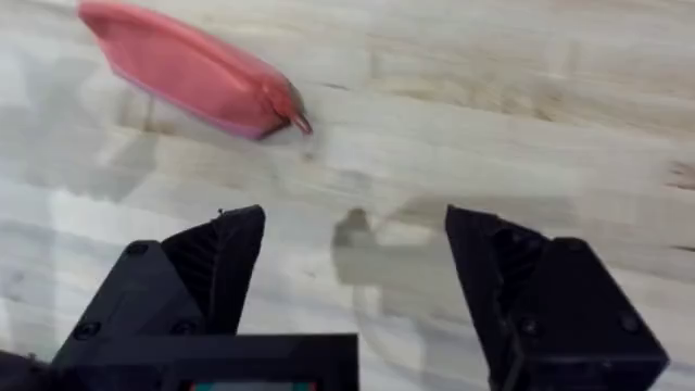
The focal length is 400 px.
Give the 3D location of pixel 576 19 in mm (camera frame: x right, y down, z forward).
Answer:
(236, -181, 419)

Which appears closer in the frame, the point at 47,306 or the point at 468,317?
the point at 468,317

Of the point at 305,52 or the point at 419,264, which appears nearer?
the point at 419,264

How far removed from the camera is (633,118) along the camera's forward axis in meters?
0.404

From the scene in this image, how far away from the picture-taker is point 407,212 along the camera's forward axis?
424mm

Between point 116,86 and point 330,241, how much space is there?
31.9 centimetres

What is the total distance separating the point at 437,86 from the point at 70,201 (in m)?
0.447

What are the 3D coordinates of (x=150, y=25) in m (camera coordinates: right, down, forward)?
(-0.193, -0.158, 0.380)

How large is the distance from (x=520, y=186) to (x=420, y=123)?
123 mm

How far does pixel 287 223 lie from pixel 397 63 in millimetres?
214

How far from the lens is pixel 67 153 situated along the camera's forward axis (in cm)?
47.6

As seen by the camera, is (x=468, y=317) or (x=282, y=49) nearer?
(x=468, y=317)

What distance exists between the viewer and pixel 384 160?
43.1 centimetres

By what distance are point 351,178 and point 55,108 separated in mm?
374

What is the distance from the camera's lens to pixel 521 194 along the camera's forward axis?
1.351 ft

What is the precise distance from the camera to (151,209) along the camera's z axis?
0.458 meters

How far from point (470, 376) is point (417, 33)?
1.208 feet

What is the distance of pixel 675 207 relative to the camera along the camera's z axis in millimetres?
394

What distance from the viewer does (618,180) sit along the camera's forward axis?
40.2 cm

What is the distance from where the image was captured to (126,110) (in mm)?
472

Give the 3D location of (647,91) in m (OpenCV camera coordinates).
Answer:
(0.302, -0.100, 0.405)
